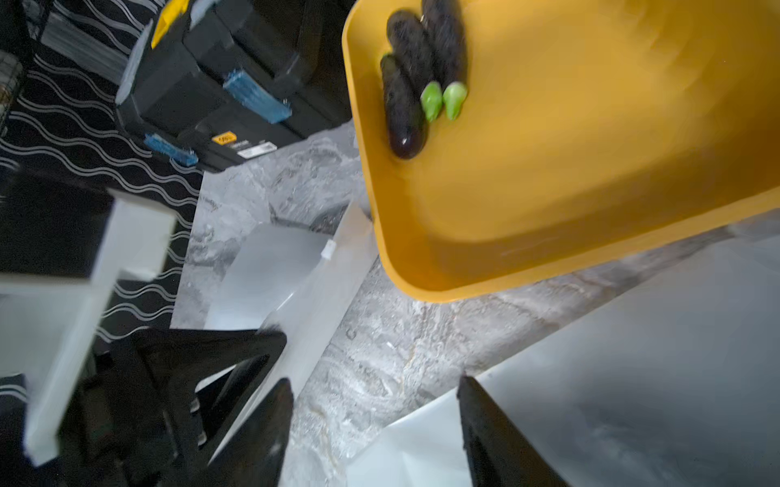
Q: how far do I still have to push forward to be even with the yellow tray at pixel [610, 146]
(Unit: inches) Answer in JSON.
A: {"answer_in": 6.2}
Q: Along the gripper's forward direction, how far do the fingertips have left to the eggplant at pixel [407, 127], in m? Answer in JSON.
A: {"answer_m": 0.240}
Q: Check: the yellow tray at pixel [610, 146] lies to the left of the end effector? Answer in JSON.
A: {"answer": false}
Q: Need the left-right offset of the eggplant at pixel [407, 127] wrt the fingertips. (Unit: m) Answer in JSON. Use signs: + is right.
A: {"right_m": 0.028}
